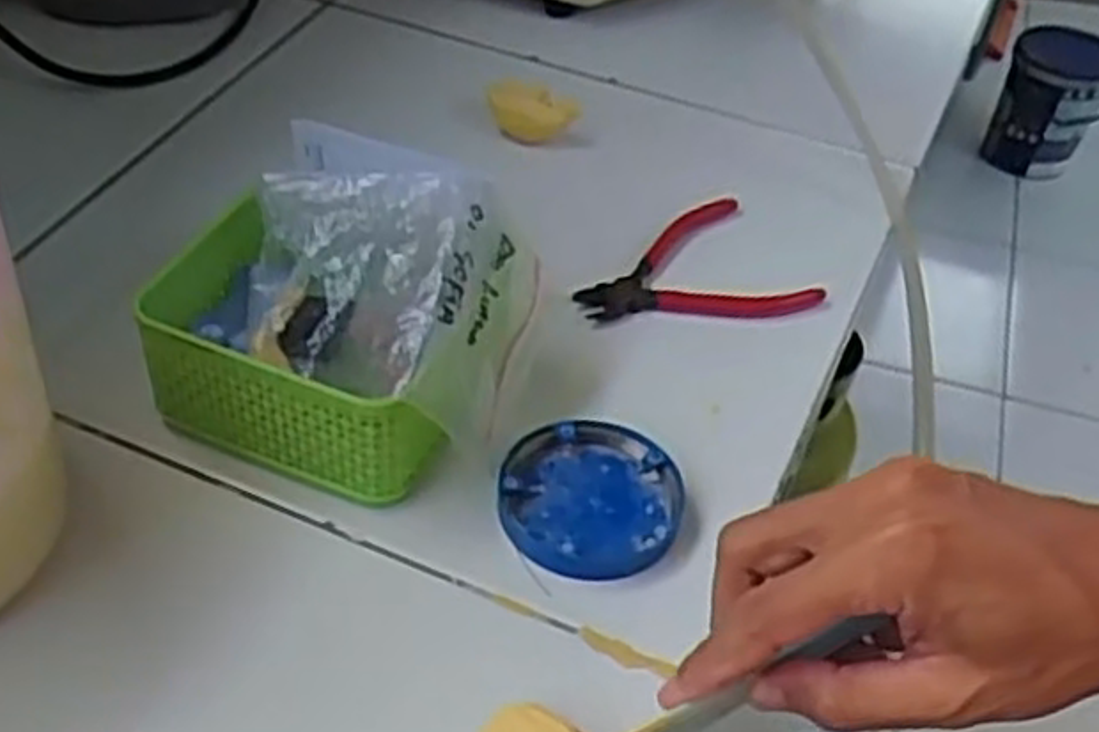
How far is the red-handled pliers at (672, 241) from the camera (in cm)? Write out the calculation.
Edges: (571, 299), (827, 294)
True size parallel to the image plane ≈ 13.3 cm
Size in the image = √((827 − 571)² + (299 − 294)²) = 256 px
Focal length ≈ 1190 px
Depth = focal length × true size ÷ size in the image = 1190 × 13.3 ÷ 256 = 61.8 cm
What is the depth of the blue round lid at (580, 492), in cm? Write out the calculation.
Edges: (496, 501), (686, 501)
True size parallel to the image plane ≈ 8.2 cm
Size in the image = 686 − 496 = 190 px
Depth = focal length × true size ÷ size in the image = 1190 × 8.2 ÷ 190 = 51.4 cm
